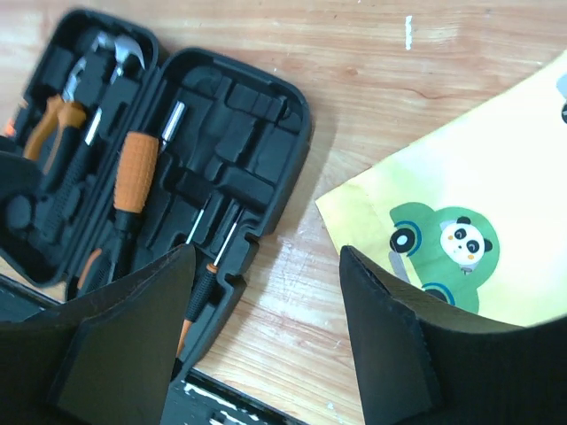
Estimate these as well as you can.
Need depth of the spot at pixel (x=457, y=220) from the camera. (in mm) 216 millimetres.
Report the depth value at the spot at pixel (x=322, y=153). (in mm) 262 millimetres.
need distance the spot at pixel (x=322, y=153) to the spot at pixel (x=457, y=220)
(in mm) 104 millimetres.
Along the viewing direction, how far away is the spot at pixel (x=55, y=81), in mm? 339 millimetres.
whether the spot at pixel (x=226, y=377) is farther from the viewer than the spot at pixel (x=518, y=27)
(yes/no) Yes.
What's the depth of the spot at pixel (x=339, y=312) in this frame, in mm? 246 millimetres.
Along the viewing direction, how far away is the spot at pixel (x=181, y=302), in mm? 128 millimetres.
